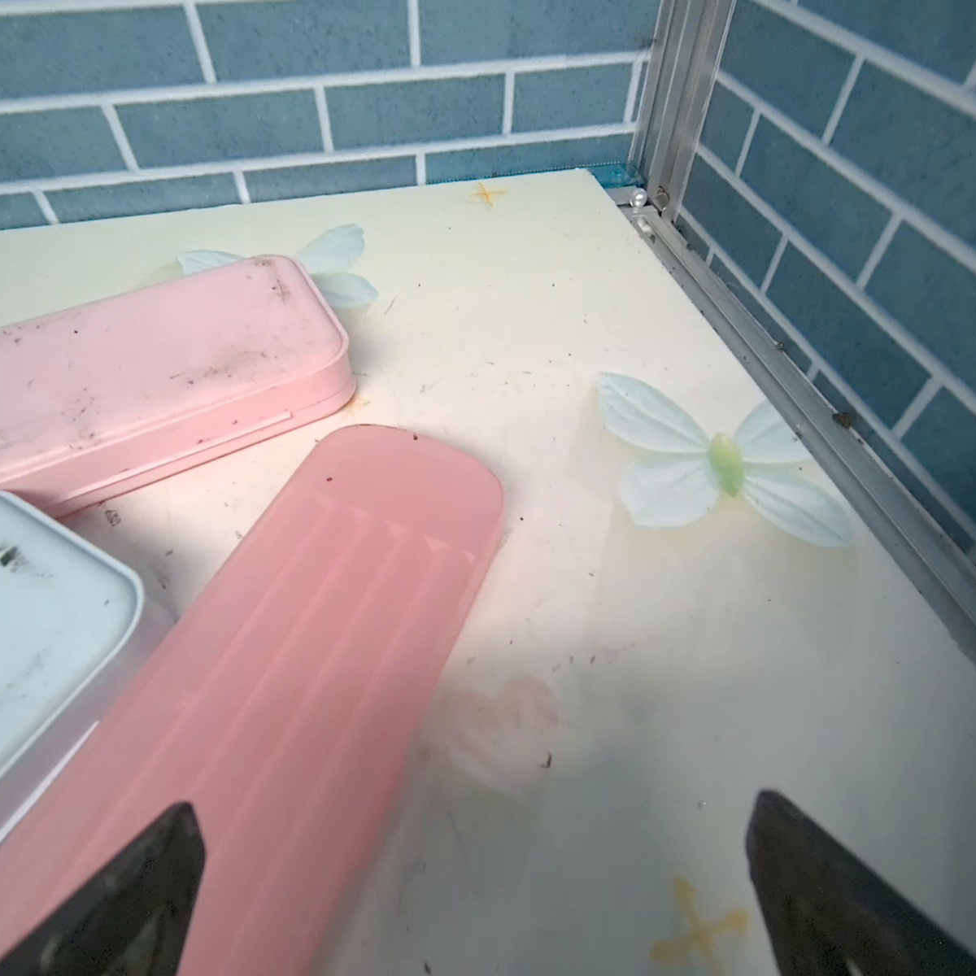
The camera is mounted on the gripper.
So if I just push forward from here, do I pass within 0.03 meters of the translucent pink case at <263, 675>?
nope

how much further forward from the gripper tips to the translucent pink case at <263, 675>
6.1 centimeters

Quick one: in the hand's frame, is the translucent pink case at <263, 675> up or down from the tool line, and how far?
2.7 centimeters down

